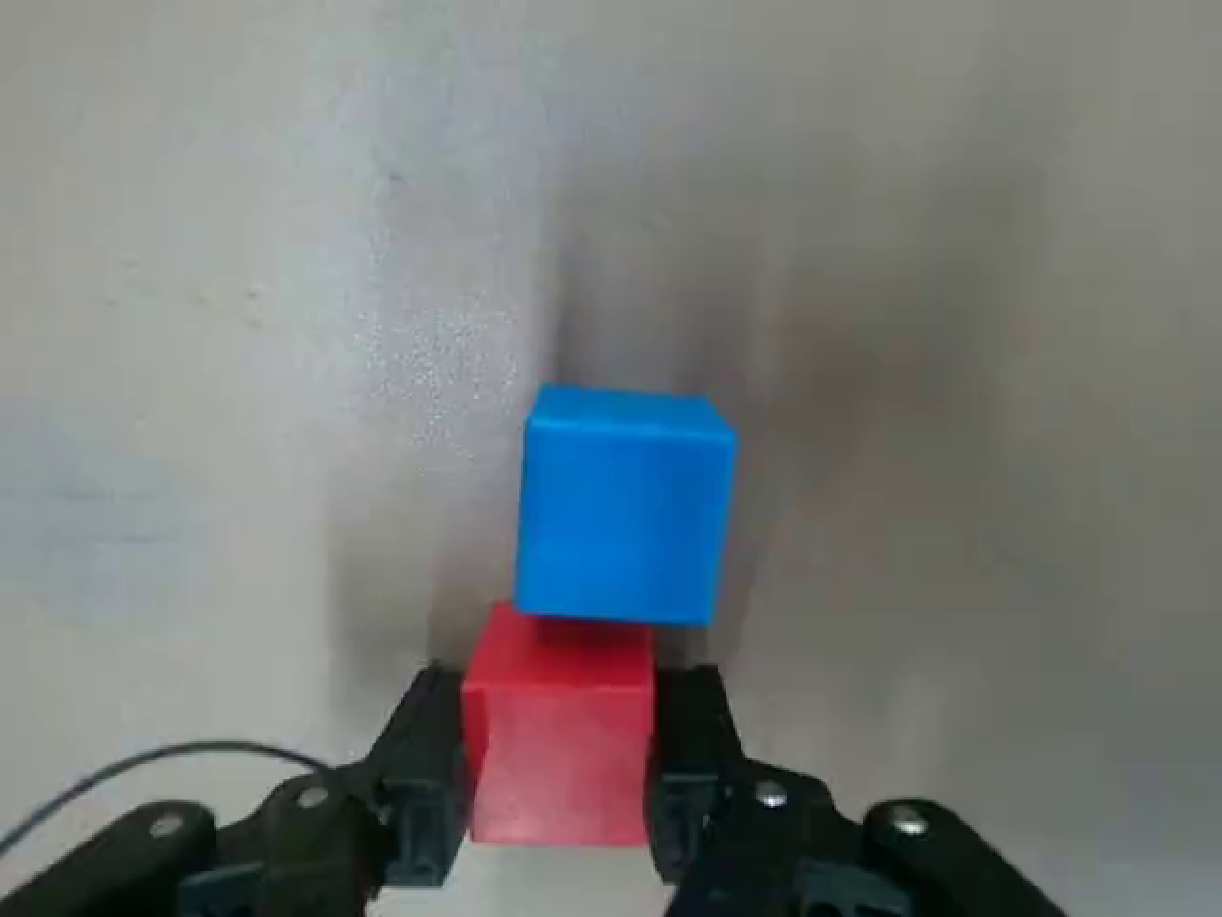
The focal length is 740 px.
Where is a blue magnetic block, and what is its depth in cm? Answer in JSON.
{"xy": [621, 511], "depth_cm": 12.6}
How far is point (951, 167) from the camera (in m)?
0.145
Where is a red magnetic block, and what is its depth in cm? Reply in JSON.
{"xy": [562, 753], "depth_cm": 12.6}
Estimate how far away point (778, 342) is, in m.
0.153
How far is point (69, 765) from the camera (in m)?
0.174
